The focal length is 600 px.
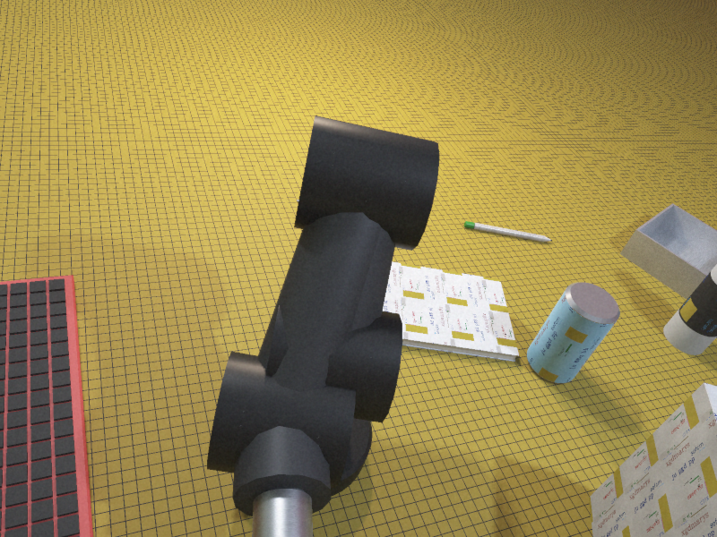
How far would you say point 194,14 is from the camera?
1333 mm

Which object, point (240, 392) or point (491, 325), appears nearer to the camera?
point (240, 392)

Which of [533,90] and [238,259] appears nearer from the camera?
[238,259]

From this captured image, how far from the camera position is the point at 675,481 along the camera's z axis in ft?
1.649

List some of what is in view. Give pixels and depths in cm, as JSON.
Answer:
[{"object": "pen", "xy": [505, 232], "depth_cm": 95.9}, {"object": "bin", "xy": [680, 242], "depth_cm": 106.2}, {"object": "can", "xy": [572, 332], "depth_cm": 69.3}, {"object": "book", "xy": [451, 311], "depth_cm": 78.9}]

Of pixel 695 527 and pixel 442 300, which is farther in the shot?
pixel 442 300

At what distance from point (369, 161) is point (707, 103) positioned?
5.044 feet

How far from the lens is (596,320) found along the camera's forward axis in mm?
673

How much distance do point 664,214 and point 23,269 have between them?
992 mm

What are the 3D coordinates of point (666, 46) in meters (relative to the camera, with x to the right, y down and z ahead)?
(1.000, -0.724, 1.943)

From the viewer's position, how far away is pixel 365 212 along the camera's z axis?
1.570 ft

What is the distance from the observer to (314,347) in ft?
1.544

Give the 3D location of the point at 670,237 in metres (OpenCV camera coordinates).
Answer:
(0.557, -0.055, 1.066)

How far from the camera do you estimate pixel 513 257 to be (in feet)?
3.043

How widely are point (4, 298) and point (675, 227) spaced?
1.038 metres

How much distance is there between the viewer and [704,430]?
0.485 meters

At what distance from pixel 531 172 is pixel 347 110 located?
14.62 inches

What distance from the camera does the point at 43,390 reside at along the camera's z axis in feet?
1.898
